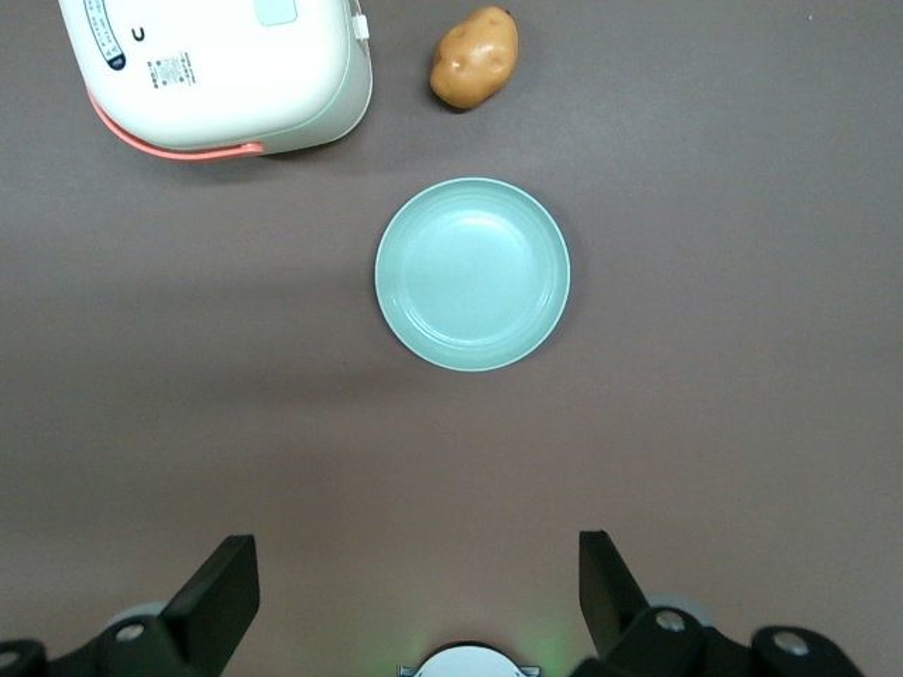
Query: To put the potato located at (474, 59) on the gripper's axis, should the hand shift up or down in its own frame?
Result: Up.
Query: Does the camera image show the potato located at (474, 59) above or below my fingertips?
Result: Above.
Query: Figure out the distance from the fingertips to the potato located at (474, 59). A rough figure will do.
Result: About 0.44 metres.
